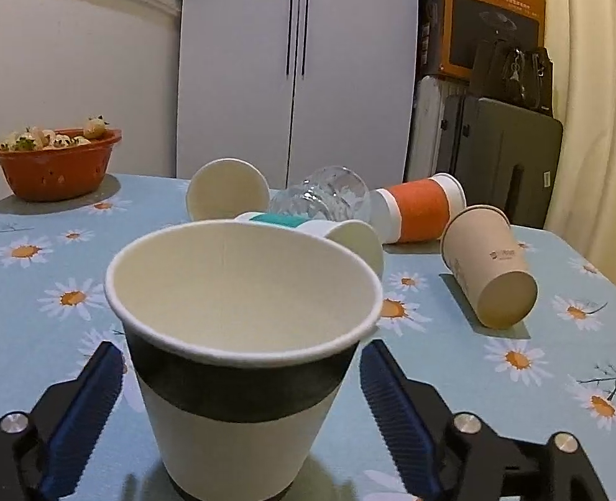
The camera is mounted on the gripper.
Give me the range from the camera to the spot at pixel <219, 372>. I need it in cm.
About 7.2 centimeters.
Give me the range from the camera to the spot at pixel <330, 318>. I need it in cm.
About 11.7 centimeters.
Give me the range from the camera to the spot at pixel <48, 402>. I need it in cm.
About 6.8 centimeters.
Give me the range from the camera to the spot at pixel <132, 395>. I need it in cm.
About 16.1 centimeters.
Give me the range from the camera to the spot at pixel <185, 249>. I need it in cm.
About 12.2 centimeters.
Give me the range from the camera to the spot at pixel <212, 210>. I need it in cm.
About 33.4 centimeters.
